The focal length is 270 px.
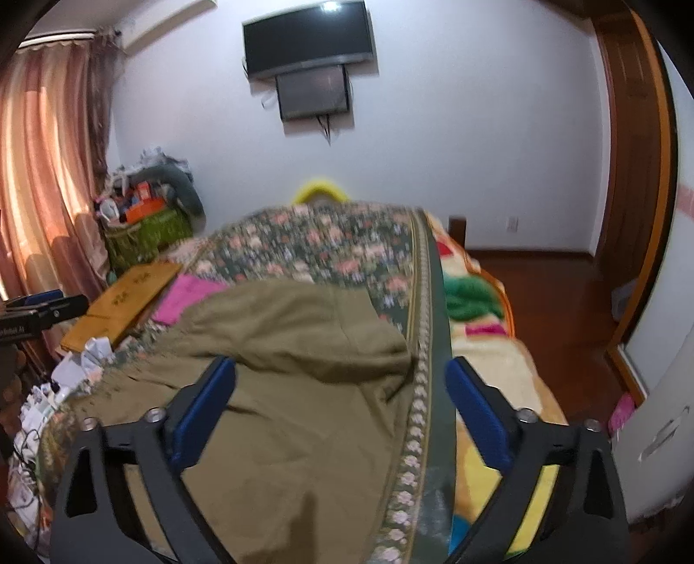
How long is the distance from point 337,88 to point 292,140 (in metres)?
0.419

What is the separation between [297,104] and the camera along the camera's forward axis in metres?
1.212

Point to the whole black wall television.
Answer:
(308,41)

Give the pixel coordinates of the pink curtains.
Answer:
[44, 173]

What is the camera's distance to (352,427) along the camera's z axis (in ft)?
0.754

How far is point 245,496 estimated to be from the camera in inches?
5.68

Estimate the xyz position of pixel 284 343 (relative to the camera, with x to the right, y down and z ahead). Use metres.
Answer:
(-0.067, 0.067, 0.317)

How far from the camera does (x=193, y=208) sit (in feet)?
5.240

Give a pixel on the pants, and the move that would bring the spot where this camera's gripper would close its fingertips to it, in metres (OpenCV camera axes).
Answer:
[295, 411], offset (-0.045, 0.086, 0.114)

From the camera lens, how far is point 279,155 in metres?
1.459

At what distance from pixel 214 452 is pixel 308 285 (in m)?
0.321

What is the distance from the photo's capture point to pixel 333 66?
3.517ft

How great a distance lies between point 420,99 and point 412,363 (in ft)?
4.897

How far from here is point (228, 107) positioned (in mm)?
1294

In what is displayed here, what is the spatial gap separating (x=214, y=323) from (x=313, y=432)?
9.75 inches

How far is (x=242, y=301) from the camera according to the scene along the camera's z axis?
0.429m

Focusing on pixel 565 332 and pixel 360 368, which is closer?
pixel 360 368

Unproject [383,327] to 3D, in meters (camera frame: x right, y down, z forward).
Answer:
(0.055, 0.049, 0.328)

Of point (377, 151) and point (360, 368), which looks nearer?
point (360, 368)

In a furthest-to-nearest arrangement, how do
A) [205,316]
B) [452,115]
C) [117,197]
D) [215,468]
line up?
1. [117,197]
2. [452,115]
3. [205,316]
4. [215,468]
